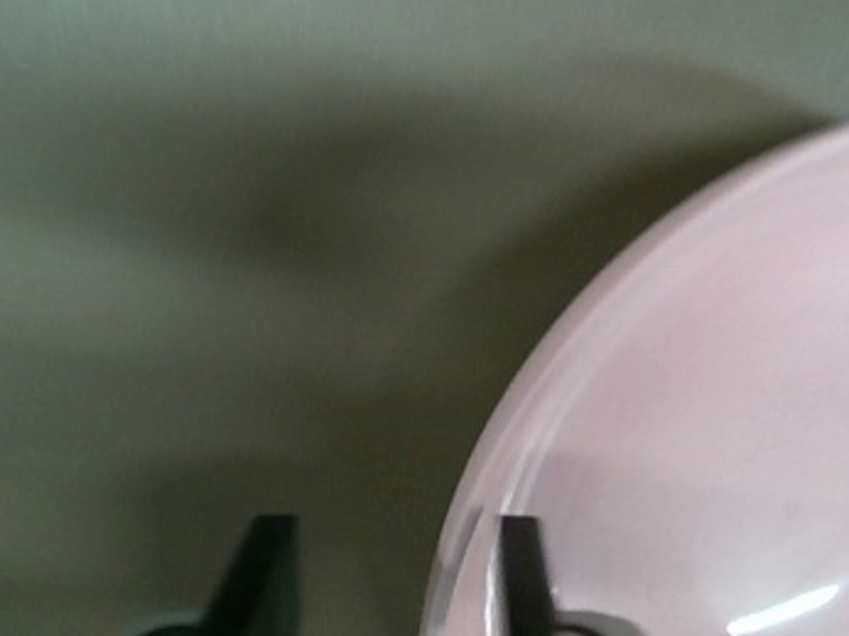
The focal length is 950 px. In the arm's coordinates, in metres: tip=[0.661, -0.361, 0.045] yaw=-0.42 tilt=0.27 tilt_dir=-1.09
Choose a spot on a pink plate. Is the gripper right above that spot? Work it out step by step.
Pink plate: pixel (840, 445)
Spot straight below the gripper: (359, 437)
Error right in the image ≈ 0.114 m
Error up in the image ≈ -0.013 m
Image right, in the arm's axes = (cos(yaw), sin(yaw)) = (cos(-0.42), sin(-0.42)) = (0.913, -0.408)
Image up, in the arm's axes = (-sin(yaw), cos(yaw)) = (0.408, 0.913)
Move = error right × image right + error up × image up = 0.114 × (0.913, -0.408) + (-0.013) × (0.408, 0.913) = (0.099, -0.058) m
Target = tip + move = (0.661, -0.361) + (0.099, -0.058) = (0.760, -0.419) m
Distance to move = √(0.099² + (-0.058)²) = 0.115 m
Lined up (within 0.02 m)? 0.115 ≥ 0.02, so no
